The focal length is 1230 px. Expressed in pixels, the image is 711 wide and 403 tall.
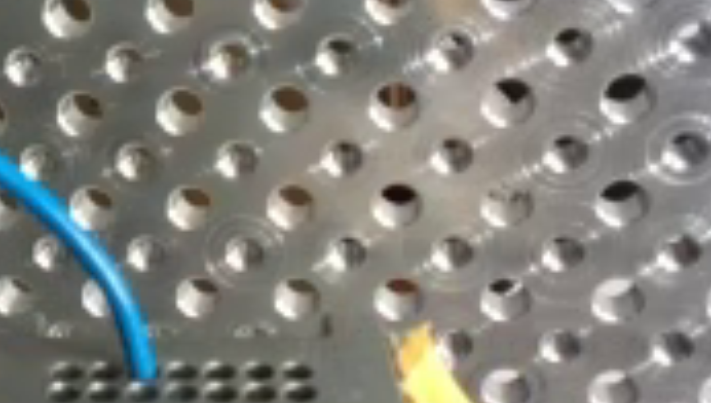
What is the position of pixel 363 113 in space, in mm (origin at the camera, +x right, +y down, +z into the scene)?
(1, -16, 233)

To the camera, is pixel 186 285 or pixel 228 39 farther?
pixel 186 285

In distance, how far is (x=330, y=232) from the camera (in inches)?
9.55

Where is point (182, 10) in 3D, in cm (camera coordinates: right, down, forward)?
(-3.2, -3.5, 22.7)

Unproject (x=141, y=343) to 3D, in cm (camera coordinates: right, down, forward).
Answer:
(-2.1, 1.4, 11.9)

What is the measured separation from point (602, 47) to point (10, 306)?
0.423 feet

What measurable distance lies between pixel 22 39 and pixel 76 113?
18 millimetres

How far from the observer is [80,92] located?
234 mm

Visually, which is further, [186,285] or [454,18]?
[186,285]

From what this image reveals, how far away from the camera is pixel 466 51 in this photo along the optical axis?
227 mm

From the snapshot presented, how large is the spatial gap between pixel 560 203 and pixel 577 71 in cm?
2.5

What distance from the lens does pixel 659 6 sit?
22.2 cm

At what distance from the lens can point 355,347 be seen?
126 millimetres

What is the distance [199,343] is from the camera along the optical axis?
4.94 inches

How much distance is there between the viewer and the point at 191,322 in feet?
0.828

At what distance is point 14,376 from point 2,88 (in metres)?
0.127

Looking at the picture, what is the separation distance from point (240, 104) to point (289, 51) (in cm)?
1.4

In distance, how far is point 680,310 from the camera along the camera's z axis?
24.5 centimetres

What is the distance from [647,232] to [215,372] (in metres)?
0.135

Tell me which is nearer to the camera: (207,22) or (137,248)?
(207,22)

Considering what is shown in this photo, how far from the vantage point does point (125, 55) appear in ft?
0.764
